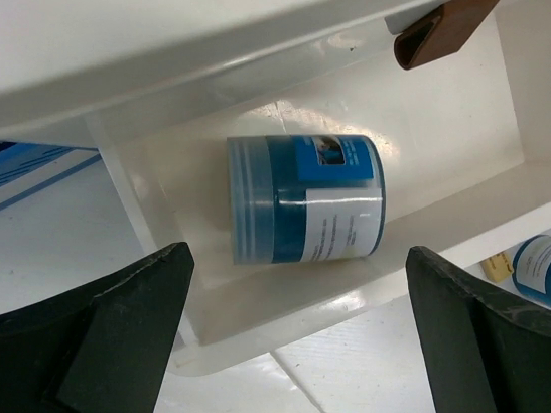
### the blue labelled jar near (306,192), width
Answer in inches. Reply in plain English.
I'd estimate 2.7 inches.

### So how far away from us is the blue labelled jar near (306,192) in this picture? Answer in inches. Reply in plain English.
6.9 inches from the camera.

